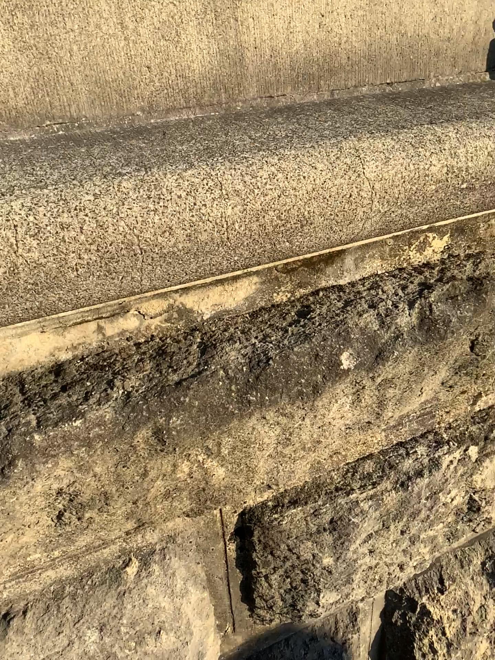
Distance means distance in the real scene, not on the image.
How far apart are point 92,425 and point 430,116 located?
655mm

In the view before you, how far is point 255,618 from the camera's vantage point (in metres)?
1.23

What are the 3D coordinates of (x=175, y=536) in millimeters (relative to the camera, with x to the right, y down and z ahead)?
(-130, 390, 1003)

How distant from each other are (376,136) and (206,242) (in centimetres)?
29

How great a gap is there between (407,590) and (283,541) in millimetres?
580

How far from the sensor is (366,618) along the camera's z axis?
140 centimetres

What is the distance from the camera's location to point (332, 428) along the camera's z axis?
91 centimetres

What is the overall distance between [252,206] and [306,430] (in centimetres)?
38

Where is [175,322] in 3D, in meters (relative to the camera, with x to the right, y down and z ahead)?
(-0.11, 0.00, 0.82)

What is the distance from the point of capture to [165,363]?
0.76 meters

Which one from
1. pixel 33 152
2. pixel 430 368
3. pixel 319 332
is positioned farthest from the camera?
pixel 430 368

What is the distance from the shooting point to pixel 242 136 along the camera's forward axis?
0.73 metres

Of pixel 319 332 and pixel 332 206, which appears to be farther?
pixel 319 332

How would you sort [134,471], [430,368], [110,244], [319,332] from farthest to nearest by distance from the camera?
[430,368] > [319,332] > [134,471] > [110,244]

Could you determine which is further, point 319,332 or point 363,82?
point 363,82

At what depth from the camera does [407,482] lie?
1.14m

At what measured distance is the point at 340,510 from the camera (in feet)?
3.51

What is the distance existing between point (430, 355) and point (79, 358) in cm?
56

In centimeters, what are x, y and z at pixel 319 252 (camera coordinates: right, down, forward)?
(12, -11, 88)

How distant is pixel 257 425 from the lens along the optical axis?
2.61ft

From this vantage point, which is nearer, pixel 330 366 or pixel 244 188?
pixel 244 188

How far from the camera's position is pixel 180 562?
997mm

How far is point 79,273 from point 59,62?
326mm
